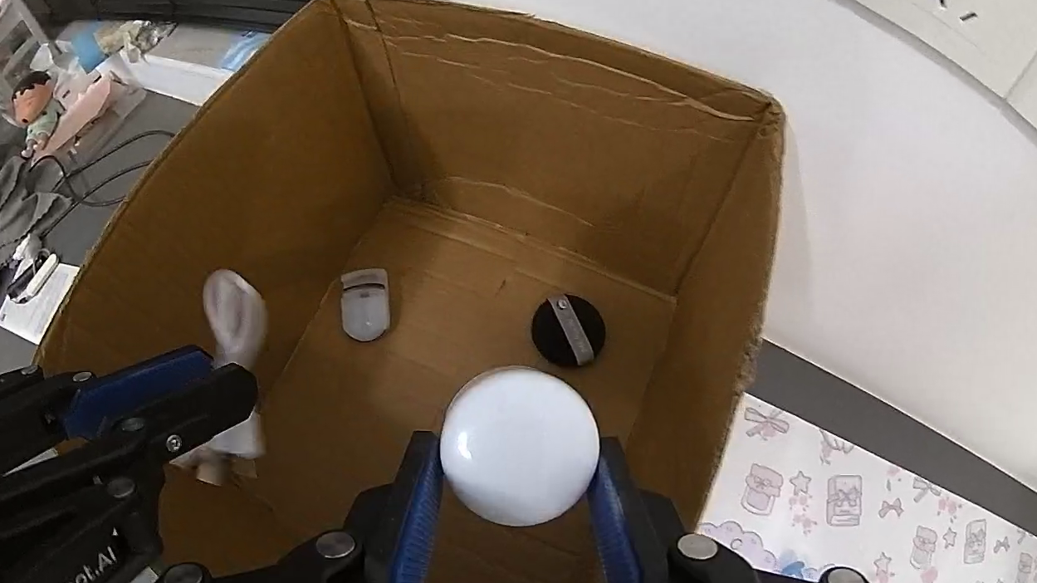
Operator: What's the white ball at x=519, y=443's width? In centimeters, please.
Robot: 3.4
Operator: The white ball at x=519, y=443 to the brown cardboard box at x=506, y=162, how far? In centimeters, please.
Robot: 28.8
